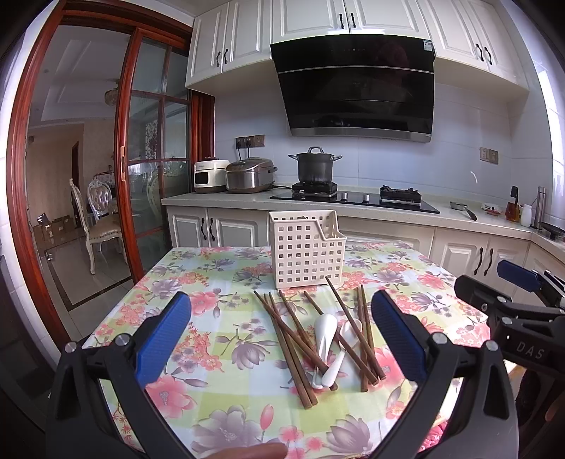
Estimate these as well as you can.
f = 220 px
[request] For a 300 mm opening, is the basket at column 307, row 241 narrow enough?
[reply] yep
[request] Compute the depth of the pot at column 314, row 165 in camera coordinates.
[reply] 1076 mm
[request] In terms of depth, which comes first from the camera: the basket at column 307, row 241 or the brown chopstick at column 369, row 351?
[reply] the brown chopstick
